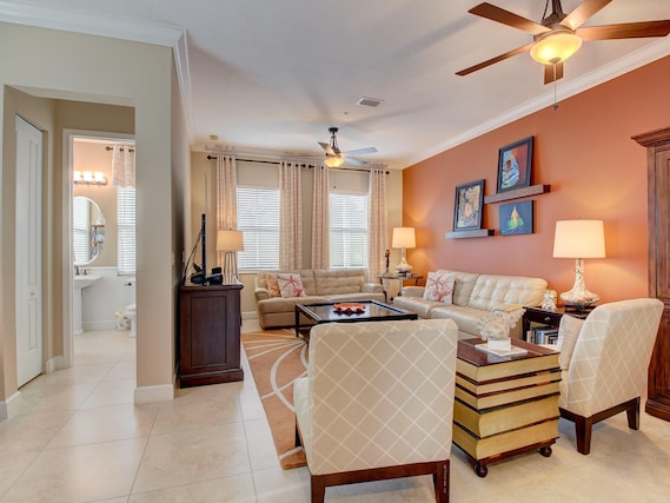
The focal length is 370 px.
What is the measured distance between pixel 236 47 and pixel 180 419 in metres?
3.03

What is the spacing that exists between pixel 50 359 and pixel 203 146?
383 cm

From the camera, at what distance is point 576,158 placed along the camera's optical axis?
378 centimetres

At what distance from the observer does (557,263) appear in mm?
3998

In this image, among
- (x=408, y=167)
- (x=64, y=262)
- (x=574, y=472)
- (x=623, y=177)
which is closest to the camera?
(x=574, y=472)

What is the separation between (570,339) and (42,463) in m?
3.26

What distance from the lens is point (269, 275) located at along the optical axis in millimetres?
6152

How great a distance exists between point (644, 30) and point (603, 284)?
230 centimetres

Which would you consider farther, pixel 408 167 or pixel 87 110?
pixel 408 167

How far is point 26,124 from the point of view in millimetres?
3408

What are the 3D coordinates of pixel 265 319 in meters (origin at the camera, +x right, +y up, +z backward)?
(-1.04, -1.03, -5.58)

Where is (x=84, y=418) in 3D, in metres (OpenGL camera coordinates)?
(-1.83, -1.22, -2.76)

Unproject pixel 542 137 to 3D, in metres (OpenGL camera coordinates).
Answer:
(2.42, 1.33, -4.18)

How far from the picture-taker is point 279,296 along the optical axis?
5.94 meters

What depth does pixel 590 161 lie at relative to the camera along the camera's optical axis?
363cm

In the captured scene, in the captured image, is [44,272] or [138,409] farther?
[44,272]

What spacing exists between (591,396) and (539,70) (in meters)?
2.99

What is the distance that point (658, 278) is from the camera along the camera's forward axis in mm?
2650

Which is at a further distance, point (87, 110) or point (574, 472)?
point (87, 110)

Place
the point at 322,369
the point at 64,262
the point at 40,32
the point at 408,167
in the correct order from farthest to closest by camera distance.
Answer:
the point at 408,167 > the point at 64,262 > the point at 40,32 > the point at 322,369

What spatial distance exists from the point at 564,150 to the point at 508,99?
0.87m

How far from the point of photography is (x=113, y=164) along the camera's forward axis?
18.8ft

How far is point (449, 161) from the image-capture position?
19.4 ft
